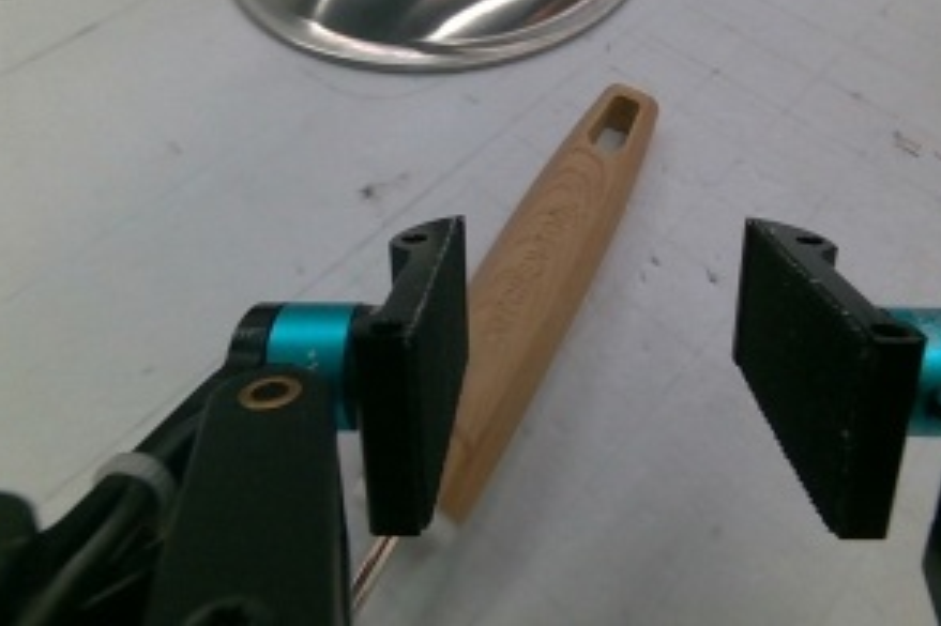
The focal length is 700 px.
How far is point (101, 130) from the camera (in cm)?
19.2
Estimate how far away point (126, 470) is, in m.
0.064
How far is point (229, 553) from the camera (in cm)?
4.9
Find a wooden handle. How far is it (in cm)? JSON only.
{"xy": [534, 277], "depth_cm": 14.8}
